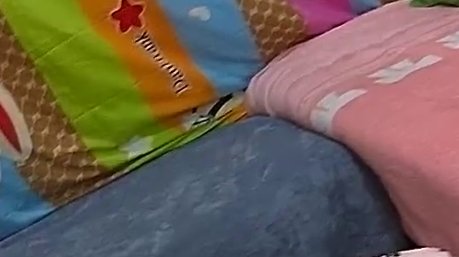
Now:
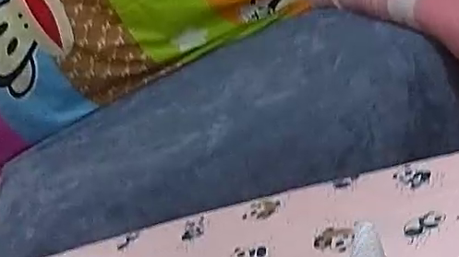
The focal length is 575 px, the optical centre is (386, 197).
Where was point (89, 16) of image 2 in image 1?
[45, 124]
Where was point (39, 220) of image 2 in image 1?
out of view
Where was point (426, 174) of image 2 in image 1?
out of view
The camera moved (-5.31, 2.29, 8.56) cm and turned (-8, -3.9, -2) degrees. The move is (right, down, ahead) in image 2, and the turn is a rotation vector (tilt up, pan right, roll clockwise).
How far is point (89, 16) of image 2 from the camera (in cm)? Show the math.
In image 1: (45, 124)
Lens distortion: too large to triangulate
Estimated depth ≈ 82.6 cm
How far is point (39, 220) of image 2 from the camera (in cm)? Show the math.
In image 1: out of view, so can't triangulate
Estimated depth ≈ 63.3 cm
